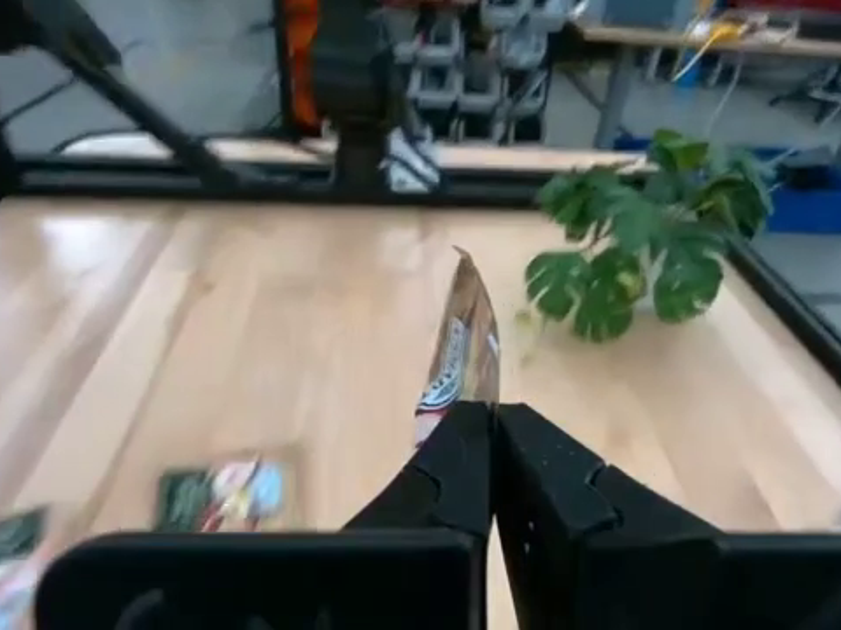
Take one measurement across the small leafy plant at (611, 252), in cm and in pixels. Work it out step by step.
Real span: about 19.6 cm
Endpoints: (527, 290), (766, 184)
Apparent span = sqrt((766 - 527)^2 + (290 - 184)^2) = 261 px
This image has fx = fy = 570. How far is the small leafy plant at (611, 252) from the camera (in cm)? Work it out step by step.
Depth = focal length * real span / apparent span = 570 * 19.6 / 261 = 42.8 cm
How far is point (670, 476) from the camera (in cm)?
33.9
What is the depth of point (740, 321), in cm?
47.3
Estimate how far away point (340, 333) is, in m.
0.429
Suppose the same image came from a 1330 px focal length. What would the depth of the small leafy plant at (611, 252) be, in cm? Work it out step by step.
Depth = focal length * real span / apparent span = 1330 * 19.6 / 261 = 99.9 cm
